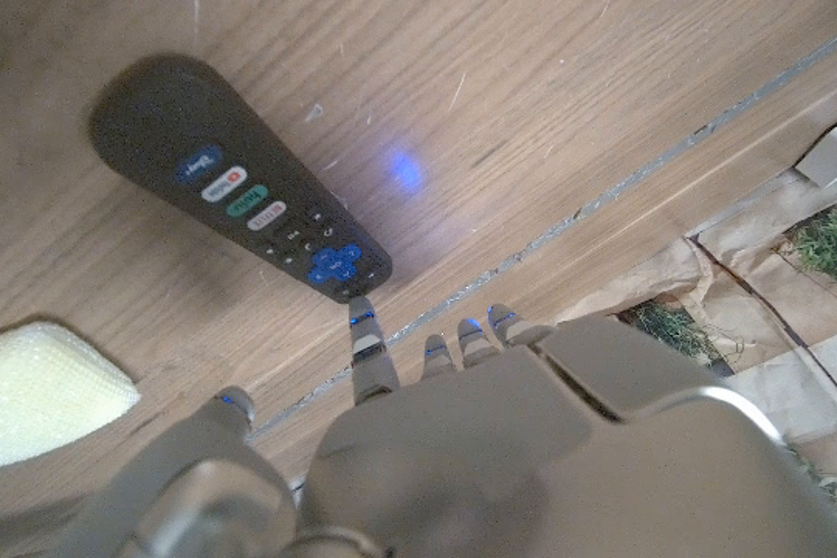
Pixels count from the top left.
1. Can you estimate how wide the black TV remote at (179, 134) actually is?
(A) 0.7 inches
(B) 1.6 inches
B
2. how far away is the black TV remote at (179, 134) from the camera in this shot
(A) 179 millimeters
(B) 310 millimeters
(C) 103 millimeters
C
